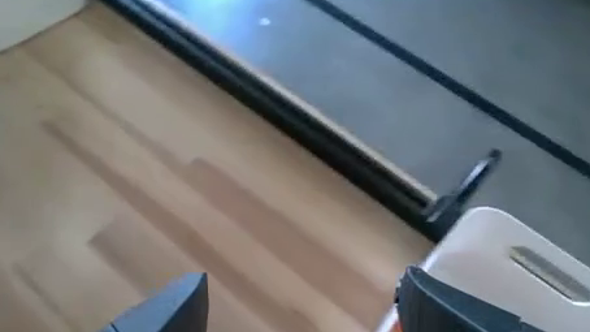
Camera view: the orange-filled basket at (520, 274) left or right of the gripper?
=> Right for the orange-filled basket at (520, 274).
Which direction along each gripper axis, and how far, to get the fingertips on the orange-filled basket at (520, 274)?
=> It's 16.1 cm right, 8.1 cm down and 15.7 cm forward in the gripper's frame.
